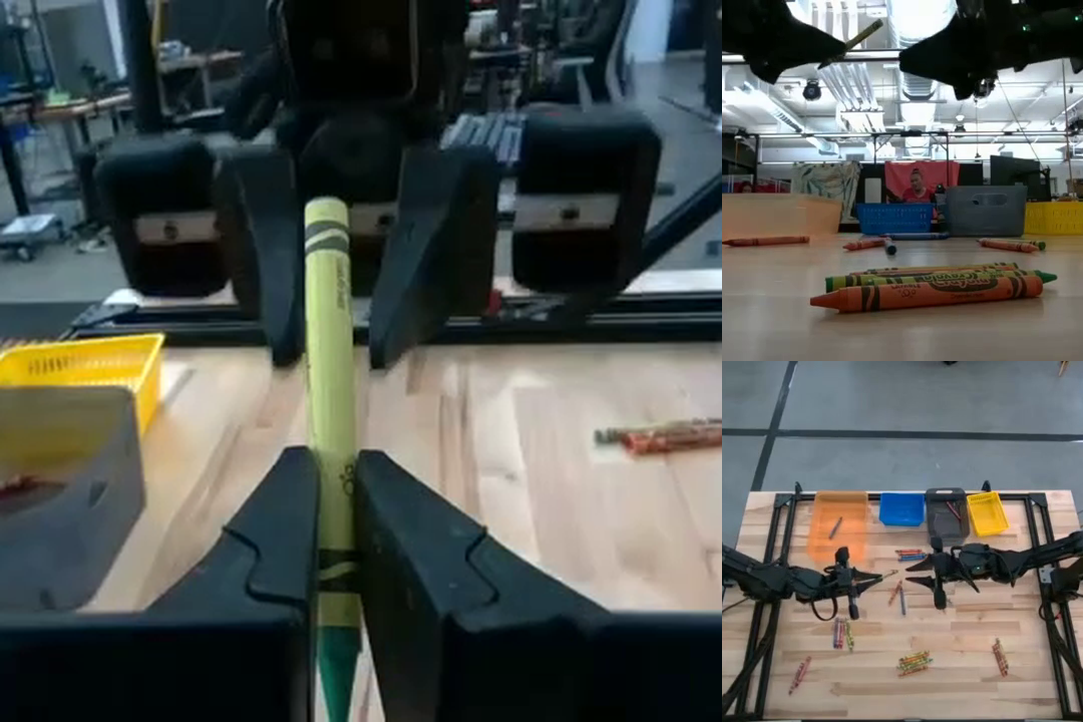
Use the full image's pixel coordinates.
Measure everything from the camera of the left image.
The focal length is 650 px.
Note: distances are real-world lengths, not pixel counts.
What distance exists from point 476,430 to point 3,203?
4.78 meters

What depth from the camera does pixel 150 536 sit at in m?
0.42

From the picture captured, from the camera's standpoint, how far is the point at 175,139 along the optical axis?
22.1 cm

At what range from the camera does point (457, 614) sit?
60mm

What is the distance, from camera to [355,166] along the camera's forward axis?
223 millimetres

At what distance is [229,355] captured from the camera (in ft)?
2.12

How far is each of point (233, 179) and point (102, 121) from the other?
5.12 metres

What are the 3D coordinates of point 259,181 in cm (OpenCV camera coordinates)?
(-3.2, -5.7, 20.3)

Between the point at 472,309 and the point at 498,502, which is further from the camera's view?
the point at 498,502

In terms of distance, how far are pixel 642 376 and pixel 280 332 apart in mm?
470

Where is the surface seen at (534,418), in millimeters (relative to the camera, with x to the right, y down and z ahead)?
(130, 44, 517)

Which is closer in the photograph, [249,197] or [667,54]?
[249,197]

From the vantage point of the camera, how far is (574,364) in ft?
1.94

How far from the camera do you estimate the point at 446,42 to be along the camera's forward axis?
0.23m

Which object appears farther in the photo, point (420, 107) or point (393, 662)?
point (420, 107)

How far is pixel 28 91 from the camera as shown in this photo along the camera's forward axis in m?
3.81

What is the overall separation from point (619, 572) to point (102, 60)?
5461 mm
